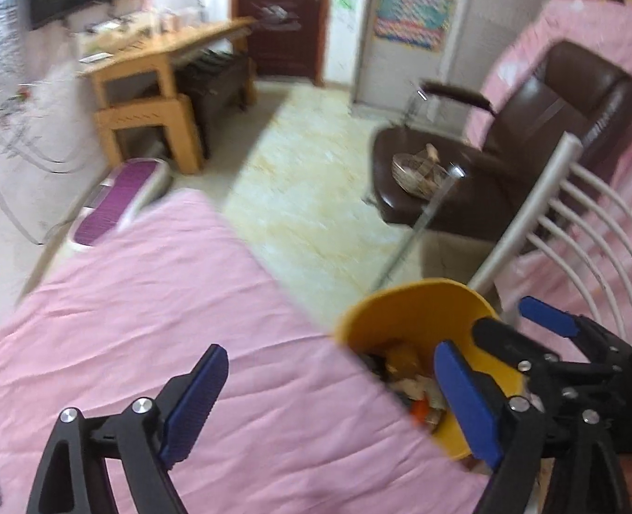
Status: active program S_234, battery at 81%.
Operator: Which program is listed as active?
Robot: The active program is S_234.
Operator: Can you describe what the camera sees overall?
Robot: The view shows a lived-in room with a pale tiled floor, a brown padded armchair holding a small basket, and a wooden table along the left wall. In front are a pink cloth-covered surface and a yellow bin with some items inside. Black gripper parts with blue pads reach in from the bottom and right edges.
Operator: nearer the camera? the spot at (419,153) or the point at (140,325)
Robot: point at (140,325)
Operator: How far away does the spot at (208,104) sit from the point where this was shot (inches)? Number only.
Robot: 51.0
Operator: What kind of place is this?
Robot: A room in a home
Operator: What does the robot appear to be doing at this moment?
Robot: It may be putting things into the yellow bin or taking them out, but the photo doesn't make the task certain.
